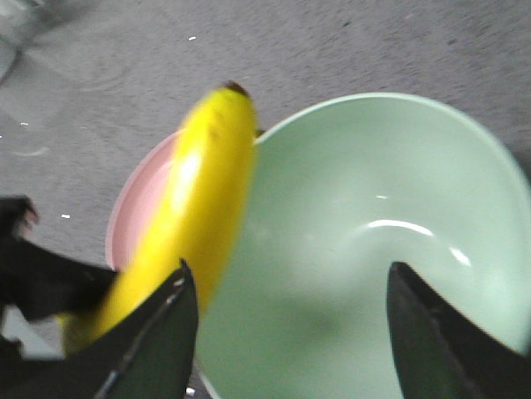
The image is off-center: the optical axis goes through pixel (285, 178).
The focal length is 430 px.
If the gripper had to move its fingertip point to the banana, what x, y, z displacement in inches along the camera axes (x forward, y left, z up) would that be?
(2.6, 1.5, 0.5)
